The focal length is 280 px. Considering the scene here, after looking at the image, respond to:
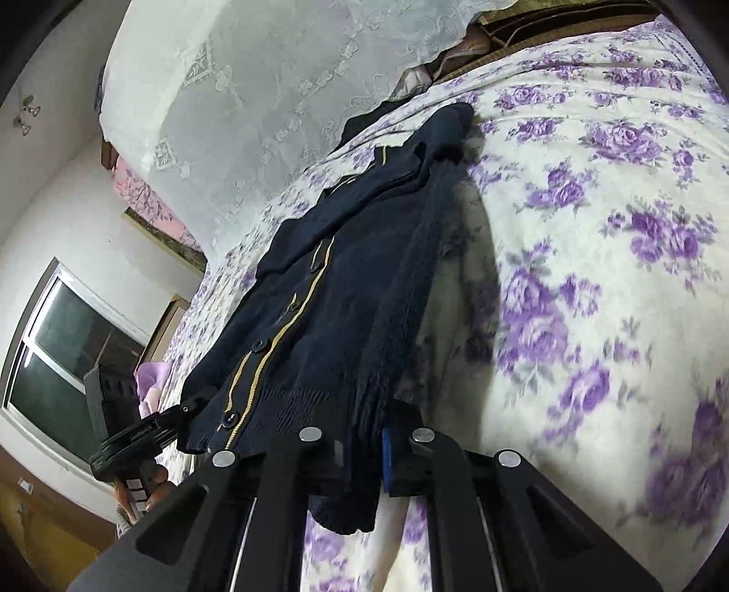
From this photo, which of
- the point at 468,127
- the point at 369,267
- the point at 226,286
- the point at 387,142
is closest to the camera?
the point at 369,267

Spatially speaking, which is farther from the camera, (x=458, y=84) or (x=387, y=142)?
(x=387, y=142)

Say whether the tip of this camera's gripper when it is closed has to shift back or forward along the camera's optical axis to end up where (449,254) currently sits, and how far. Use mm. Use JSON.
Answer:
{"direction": "forward", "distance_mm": 44}

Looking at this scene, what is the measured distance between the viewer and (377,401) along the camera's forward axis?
4.27 inches

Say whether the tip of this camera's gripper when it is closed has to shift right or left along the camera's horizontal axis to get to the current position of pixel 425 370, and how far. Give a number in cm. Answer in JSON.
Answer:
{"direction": "right", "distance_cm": 3.0}

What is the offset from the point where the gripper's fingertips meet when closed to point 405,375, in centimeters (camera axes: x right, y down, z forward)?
(2.0, -0.1, 2.0)

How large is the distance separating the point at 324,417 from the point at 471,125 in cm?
33.8

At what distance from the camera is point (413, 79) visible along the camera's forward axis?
464 mm

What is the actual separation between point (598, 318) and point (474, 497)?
8.6 centimetres

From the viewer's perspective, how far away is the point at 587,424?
0.226 ft

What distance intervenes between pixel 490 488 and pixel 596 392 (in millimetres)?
52

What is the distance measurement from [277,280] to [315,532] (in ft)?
1.00

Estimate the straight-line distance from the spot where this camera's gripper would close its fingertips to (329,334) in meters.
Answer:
0.07

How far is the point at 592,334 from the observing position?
0.276ft

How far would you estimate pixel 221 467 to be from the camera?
6.3cm

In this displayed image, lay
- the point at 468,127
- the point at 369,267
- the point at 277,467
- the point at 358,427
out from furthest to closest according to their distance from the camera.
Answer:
the point at 468,127
the point at 369,267
the point at 358,427
the point at 277,467

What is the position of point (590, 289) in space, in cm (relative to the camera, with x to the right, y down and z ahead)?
(9.7, -0.9, 9.2)

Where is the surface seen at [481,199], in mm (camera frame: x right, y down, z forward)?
(83, -80, 180)

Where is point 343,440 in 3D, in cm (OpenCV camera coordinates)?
(-0.7, 4.2, 8.2)

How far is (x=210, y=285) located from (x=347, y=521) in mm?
1081

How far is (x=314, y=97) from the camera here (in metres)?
0.57

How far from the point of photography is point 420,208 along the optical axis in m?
0.21

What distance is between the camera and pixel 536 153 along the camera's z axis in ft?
0.53

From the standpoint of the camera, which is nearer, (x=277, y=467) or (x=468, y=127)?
(x=277, y=467)

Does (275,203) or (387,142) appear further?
(275,203)

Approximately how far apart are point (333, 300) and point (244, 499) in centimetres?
16.8

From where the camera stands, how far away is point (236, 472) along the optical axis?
0.07 m
